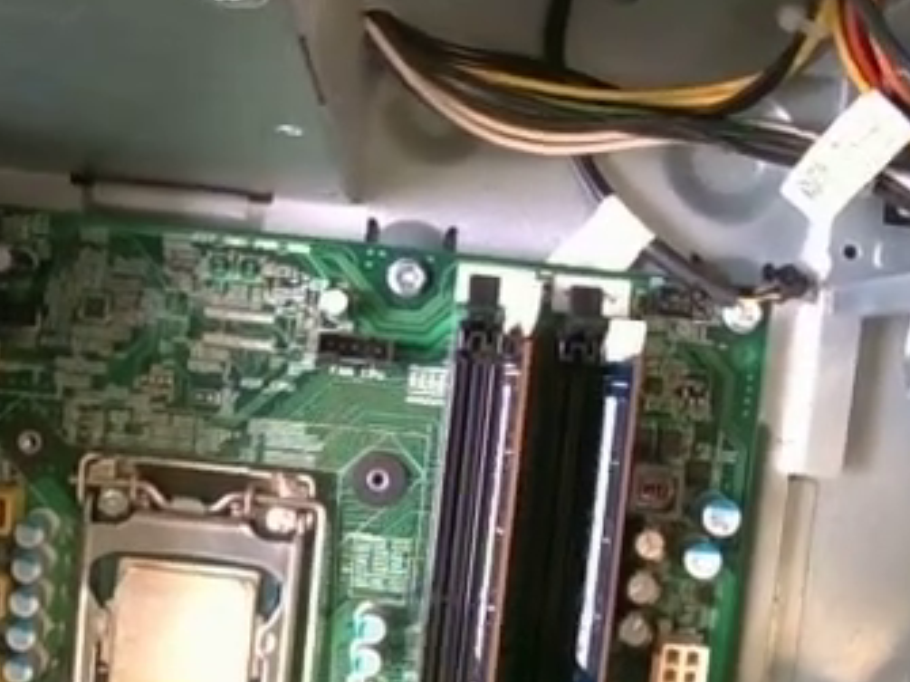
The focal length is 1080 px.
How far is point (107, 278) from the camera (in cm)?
22.8
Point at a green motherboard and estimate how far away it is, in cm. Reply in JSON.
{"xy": [61, 501], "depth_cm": 23.0}
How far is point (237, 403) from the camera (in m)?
0.230
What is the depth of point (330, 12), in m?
0.135
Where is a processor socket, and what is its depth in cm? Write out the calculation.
Pixel: (199, 590)
Endpoints: (82, 616), (320, 636)
Apparent size = √((320 − 82)² + (636 − 616)²) = 239 px
Real size ≈ 5.1 cm
Depth = focal length × real size ÷ apparent size = 1080 × 5.1 ÷ 239 = 23.0 cm
